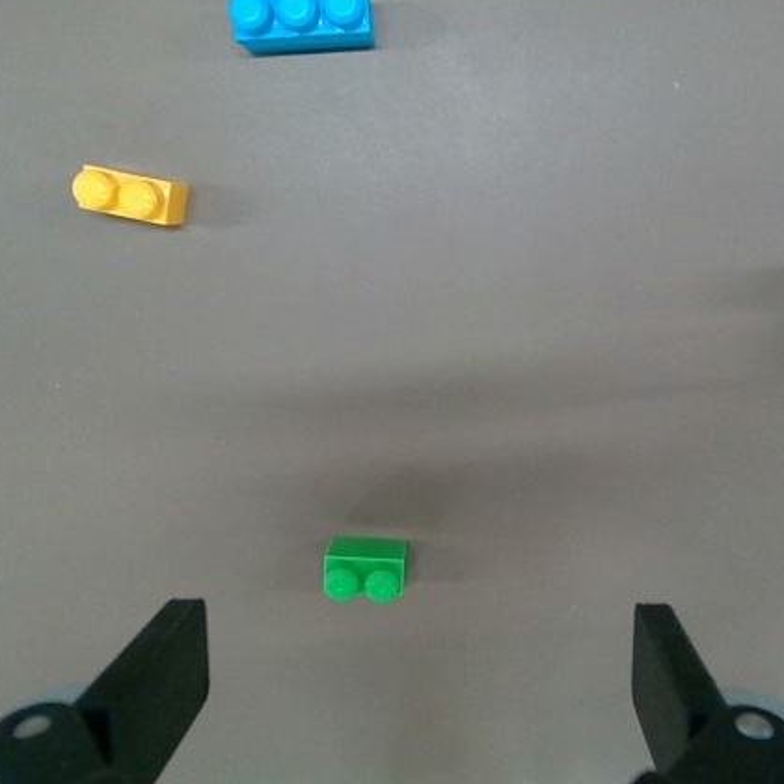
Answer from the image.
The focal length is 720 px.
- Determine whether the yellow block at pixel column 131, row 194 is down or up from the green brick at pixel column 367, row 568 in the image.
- Up
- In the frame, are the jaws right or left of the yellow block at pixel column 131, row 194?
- Right
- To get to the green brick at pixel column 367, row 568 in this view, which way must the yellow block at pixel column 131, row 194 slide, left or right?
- Right
